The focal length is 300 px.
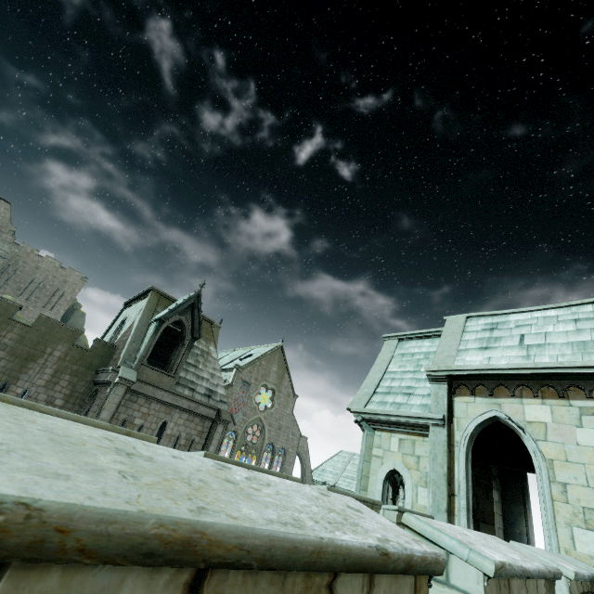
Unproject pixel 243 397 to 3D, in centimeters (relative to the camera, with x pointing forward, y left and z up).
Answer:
(3900, 701, -1322)

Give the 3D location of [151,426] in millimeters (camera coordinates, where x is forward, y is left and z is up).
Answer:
(16891, 8261, -7363)

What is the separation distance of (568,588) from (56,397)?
70.9 feet

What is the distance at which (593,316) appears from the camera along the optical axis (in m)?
9.03

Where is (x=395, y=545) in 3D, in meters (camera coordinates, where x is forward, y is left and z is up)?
(1.29, -0.43, -1.08)

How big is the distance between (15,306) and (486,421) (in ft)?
74.9

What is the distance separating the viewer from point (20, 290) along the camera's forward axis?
43.4 meters

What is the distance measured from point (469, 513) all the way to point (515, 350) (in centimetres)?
495

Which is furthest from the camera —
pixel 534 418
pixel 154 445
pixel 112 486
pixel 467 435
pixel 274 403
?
pixel 274 403

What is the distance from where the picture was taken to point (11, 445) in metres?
0.70

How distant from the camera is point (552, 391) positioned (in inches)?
331

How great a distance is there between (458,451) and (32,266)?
58099 mm

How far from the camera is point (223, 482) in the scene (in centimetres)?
112

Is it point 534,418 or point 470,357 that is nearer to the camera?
point 534,418

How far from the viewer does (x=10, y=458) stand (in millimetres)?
643

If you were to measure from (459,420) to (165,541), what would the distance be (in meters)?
11.1

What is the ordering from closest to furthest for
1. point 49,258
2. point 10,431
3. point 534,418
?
point 10,431, point 534,418, point 49,258

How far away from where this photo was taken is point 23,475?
603mm

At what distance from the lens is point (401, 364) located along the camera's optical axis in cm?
1335

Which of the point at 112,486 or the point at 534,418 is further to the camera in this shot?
the point at 534,418

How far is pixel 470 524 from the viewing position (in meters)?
8.22

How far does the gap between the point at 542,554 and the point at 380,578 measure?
460 cm

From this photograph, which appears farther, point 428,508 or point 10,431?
point 428,508
